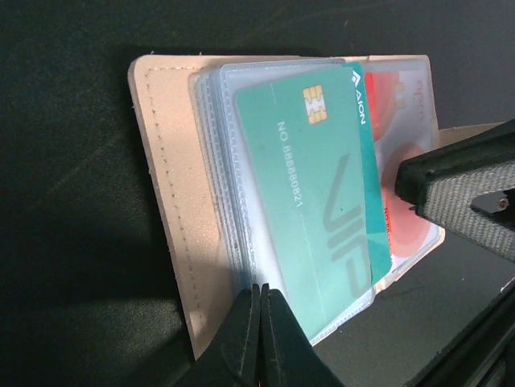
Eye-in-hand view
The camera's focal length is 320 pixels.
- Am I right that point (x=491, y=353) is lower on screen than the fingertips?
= yes
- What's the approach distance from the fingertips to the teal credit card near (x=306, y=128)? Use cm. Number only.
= 2.6
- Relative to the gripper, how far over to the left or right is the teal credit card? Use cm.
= right 1.4
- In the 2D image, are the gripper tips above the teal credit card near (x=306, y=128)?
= no
